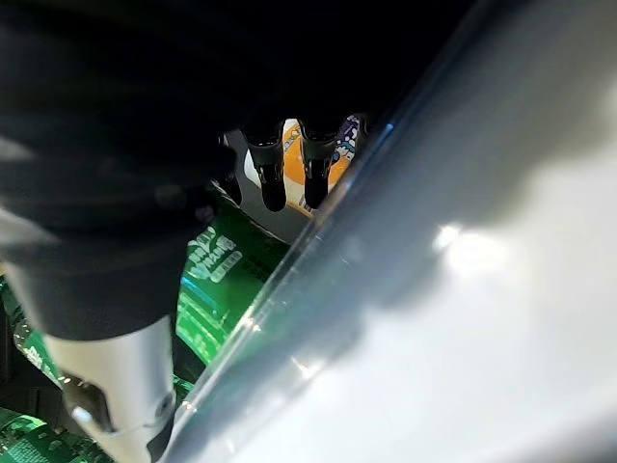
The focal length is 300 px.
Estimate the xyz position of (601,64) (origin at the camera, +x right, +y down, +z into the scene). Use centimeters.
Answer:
(7.3, -4.3, 7.0)

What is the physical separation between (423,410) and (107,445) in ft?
0.247

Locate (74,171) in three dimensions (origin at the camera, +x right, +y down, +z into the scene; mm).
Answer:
(-29, -10, 41)

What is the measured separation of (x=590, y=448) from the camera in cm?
6.7

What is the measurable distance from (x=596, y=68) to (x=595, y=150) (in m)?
0.019

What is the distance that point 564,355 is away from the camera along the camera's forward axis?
0.070 meters

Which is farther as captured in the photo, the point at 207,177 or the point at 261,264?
the point at 261,264

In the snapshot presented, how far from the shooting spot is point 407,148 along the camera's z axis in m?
0.088

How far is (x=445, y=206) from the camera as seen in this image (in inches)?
3.34

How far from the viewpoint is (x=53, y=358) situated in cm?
5.7

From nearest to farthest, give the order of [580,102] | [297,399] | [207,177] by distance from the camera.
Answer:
[207,177]
[580,102]
[297,399]

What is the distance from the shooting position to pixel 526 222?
7.8 centimetres

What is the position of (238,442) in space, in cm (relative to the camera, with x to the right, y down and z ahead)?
(-1.8, 6.5, 10.1)

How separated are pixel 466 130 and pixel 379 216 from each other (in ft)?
0.104

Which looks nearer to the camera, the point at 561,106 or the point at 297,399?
the point at 561,106

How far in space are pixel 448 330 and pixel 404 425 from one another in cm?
2.9

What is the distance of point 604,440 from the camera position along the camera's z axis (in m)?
0.074

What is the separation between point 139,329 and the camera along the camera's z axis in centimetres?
5.8

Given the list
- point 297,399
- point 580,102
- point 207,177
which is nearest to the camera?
point 207,177

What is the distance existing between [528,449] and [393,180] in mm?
73

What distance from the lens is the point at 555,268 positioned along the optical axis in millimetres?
76

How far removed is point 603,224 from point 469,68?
5.0 centimetres
